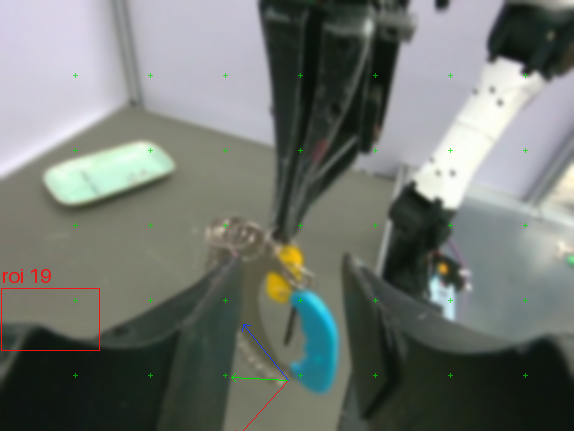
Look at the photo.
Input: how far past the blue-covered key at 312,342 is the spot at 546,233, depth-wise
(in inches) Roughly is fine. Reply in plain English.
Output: It's 19 in deeper.
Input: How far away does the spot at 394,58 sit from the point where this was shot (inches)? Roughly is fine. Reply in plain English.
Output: Looks like 8 in.
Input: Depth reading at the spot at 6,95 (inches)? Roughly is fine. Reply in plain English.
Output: I'd say 27 in.
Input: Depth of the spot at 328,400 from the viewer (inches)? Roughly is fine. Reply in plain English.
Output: About 17 in from the camera.
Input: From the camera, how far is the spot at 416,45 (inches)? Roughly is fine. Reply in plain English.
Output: Close to 27 in.
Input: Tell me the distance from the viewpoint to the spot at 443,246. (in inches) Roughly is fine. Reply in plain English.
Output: About 26 in.
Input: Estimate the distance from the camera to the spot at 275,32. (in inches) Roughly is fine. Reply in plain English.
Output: Around 7 in.
